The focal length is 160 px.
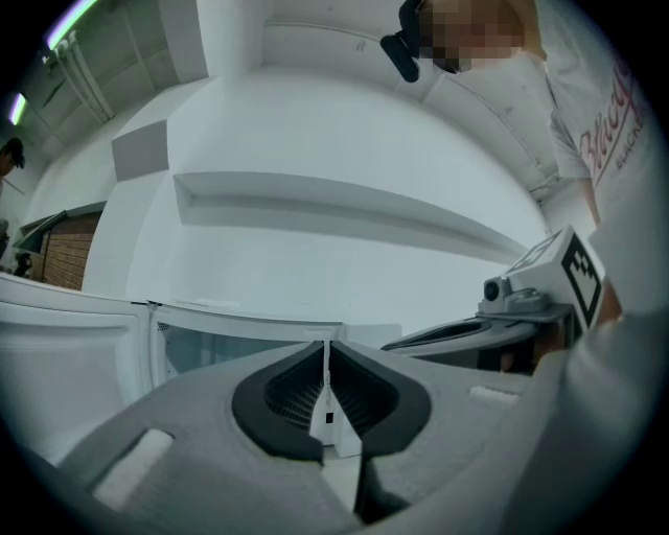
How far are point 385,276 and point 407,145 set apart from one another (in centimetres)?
77.5

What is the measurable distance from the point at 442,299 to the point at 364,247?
0.507 m

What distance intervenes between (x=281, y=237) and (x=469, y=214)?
3.331 feet

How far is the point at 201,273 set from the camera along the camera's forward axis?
524 mm

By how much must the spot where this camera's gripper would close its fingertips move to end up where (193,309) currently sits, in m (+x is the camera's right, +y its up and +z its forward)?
(-0.233, -0.021, 0.094)

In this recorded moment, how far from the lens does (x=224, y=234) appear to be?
0.579m

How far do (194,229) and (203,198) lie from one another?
165 mm

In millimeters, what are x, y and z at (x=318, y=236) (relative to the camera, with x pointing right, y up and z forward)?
(-56, 117, 656)

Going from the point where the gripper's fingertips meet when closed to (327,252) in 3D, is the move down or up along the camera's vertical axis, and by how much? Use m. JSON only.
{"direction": "up", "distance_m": 0.104}

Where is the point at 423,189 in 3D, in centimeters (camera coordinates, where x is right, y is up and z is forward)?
(44.2, 36.0, 65.4)

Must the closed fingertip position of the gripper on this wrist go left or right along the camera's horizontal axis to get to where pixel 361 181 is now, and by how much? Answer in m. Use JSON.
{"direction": "right", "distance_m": 0.108}

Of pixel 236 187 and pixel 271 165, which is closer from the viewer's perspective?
pixel 271 165

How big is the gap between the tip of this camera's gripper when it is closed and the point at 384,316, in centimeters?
58.7

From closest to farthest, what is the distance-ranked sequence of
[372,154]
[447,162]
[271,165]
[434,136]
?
[271,165], [372,154], [447,162], [434,136]

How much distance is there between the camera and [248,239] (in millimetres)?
594

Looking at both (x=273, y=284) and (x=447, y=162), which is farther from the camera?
(x=447, y=162)

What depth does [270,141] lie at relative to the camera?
548 millimetres

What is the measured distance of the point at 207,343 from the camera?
37.0cm

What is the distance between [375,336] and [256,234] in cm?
58.2

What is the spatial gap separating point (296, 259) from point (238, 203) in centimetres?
37.5

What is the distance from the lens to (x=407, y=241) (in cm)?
74.5

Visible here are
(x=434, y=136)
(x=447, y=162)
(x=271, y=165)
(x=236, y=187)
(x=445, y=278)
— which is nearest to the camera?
(x=271, y=165)

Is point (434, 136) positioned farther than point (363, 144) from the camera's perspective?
Yes

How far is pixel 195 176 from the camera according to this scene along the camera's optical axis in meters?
0.464

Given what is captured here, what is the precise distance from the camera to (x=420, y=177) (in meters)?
0.678

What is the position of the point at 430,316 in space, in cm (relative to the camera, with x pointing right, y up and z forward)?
(47.9, -25.2, 67.7)

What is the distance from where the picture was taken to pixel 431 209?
0.675m
